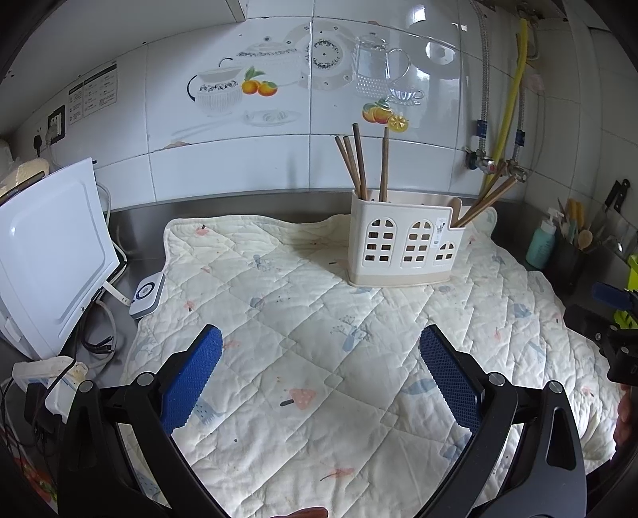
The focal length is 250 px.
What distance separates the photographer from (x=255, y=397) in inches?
8.69

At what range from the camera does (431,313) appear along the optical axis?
1.102 feet

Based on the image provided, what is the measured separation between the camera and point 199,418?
7.44 inches

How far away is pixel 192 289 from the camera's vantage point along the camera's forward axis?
367 millimetres

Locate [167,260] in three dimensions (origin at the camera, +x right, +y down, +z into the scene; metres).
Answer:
(-0.316, 0.006, 0.434)

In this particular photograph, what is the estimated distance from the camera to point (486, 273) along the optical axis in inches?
16.72

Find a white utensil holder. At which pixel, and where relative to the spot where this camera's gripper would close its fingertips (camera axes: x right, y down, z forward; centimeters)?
(403, 247), offset (12.4, -5.0, 22.7)

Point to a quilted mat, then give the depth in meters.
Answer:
(319,339), 0.296 meters

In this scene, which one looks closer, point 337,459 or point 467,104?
point 337,459

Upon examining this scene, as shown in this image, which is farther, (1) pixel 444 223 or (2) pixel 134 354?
(1) pixel 444 223

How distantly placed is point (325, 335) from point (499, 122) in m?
0.642

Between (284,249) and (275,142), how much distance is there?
20.9cm

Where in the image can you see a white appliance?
[48, 255]

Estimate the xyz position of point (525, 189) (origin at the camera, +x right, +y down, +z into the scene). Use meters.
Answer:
(0.630, -0.209, 0.541)

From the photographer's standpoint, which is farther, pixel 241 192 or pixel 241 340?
pixel 241 192

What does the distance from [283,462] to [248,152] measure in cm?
47.1

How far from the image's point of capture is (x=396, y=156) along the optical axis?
0.462 metres

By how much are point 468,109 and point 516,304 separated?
0.433 meters

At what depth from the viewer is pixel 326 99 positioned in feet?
1.264

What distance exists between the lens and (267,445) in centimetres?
17.6
